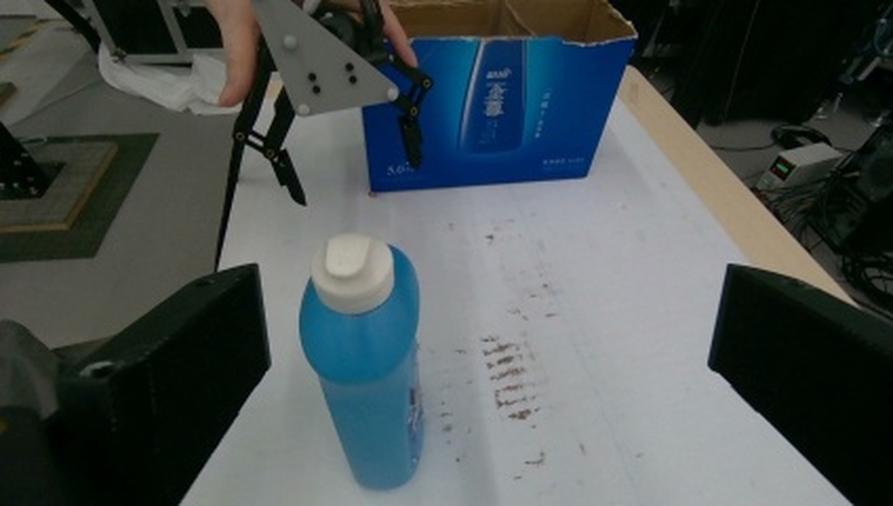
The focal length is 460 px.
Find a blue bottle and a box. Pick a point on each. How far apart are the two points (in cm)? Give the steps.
Blue bottle: pixel (359, 325), depth ≈ 18.1 cm
Box: pixel (517, 106), depth ≈ 43.7 cm
Offset across the image ≈ 19.7 cm
Depth offset = 43.7 − 18.1 = 25.6 cm
Distance = √(offset across the image² + depth offset²) = √(19.7² + 25.6²) = 32.3 cm
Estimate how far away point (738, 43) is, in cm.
142.9
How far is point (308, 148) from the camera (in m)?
0.55
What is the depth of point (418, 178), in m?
0.48
